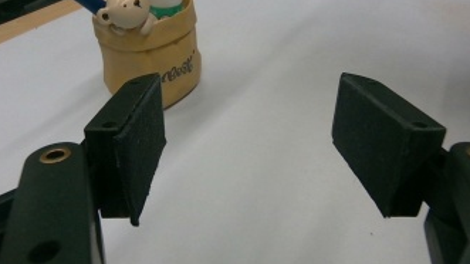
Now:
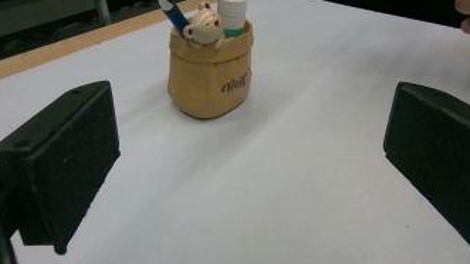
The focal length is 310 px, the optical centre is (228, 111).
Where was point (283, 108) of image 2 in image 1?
[238, 93]
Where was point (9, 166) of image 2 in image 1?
on the gripper
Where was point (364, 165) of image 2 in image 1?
[323, 157]
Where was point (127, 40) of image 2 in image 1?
[69, 21]
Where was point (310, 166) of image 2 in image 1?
[262, 163]
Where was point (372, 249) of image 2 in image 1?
[325, 261]
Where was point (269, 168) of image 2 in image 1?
[215, 168]
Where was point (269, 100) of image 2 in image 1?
[223, 83]
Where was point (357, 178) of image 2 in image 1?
[314, 173]
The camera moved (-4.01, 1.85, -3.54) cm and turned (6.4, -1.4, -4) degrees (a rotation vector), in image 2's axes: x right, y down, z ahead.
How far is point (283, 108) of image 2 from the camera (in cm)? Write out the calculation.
Same point in image 1: (238, 93)
Lens distortion: small
With the camera's turn undone = (238, 93) rotated by (-6.4, 1.4, 4) degrees = (246, 129)
Disparity in x = 246 - 283 = -37 px
Pixels from centre = 246 - 228 = 18 px
Depth = (focal length * move right - pixels from centre * move ahead) / disparity = (310 * (-4.01) - 18 * (-3.54)) / (-37) = (-1243.1 - (-63.72)) / (-37) = -1179.38 / (-37) = 31.9 cm
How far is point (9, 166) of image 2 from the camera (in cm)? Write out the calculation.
Same point in image 1: it moves with the camera, so can't triangulate
Depth: about 5.6 cm
